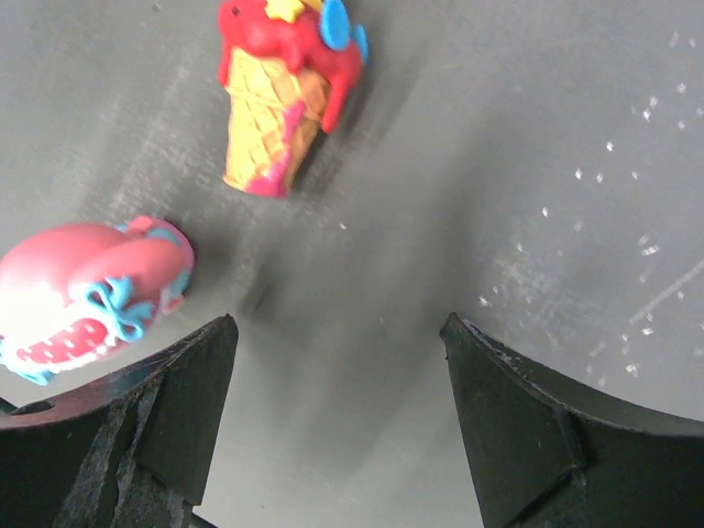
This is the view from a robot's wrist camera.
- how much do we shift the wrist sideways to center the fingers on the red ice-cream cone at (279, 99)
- 1.6 centimeters to the left
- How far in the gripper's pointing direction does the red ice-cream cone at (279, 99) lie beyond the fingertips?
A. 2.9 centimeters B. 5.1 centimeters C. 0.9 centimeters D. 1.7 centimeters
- A.
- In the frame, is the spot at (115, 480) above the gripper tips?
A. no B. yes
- A.
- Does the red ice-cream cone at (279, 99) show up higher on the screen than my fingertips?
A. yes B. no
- A.
